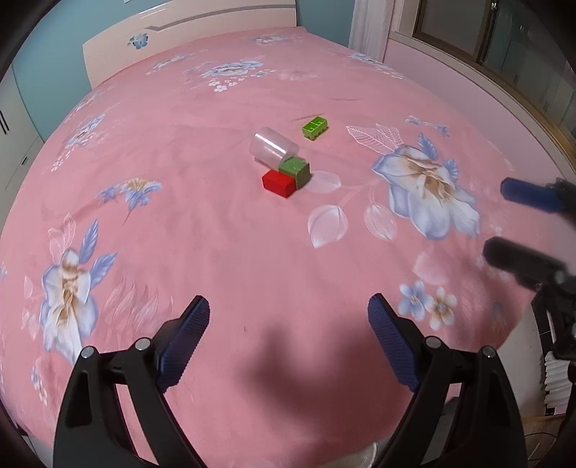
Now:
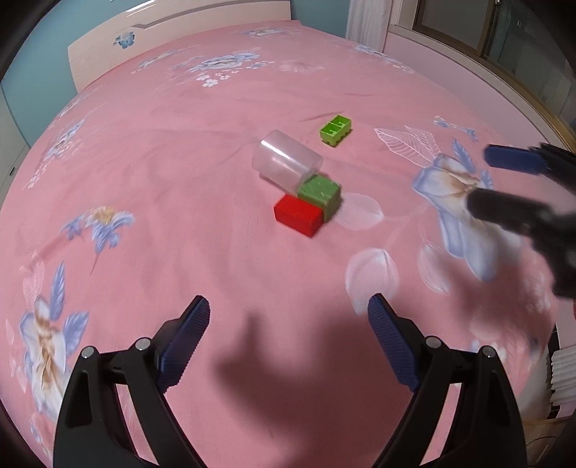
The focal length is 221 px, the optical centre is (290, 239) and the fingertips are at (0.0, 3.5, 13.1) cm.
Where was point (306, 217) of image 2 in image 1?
[282, 184]
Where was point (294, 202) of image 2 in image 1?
[276, 175]
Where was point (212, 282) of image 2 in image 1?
[217, 223]
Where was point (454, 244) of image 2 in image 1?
[400, 207]
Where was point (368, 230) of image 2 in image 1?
[327, 194]
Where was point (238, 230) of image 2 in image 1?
[237, 193]
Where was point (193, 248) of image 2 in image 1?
[205, 203]
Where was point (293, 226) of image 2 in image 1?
[274, 191]
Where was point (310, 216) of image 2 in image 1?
[285, 183]
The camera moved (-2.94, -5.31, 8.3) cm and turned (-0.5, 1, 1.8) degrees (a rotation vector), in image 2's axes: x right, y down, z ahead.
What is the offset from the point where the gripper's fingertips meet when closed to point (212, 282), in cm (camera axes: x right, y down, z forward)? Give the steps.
Match in image 1: (217, 223)
Lens distortion: small
With the camera's turn undone = (217, 223) rotated by (0.5, -1, -1.8) degrees = (212, 223)
Shift in y = 223 - 282 = -59 px
Pixels from centre = 223 - 239 = -16 px
Depth = (focal length * move down - pixels from centre * move ahead) / shift = (221 * (-5.31) - (-16) * 8.3) / (-59) = (-1173.51 - (-132.8)) / (-59) = -1040.71 / (-59) = 17.6 cm
Right of the camera ≈ -6.6 cm
Down from the camera ≈ 3.6 cm
Offset = (right, down, depth) - fingertips = (-6.6, 3.6, 17.6) - (0.0, 3.5, 13.1) = (-6.6, 0.1, 4.5) cm
Between the fingers? no
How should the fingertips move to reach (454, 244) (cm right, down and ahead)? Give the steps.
Match in image 1: (400, 207)
Lens distortion: too large to triangulate
Depth ≈ 18.2 cm
Right of the camera ≈ 16.9 cm
Down from the camera ≈ 0.6 cm
Offset = (right, down, depth) - fingertips = (16.9, 0.6, 18.2) - (0.0, 3.5, 13.1) = (16.9, -2.9, 5.1) cm
Between the fingers? no
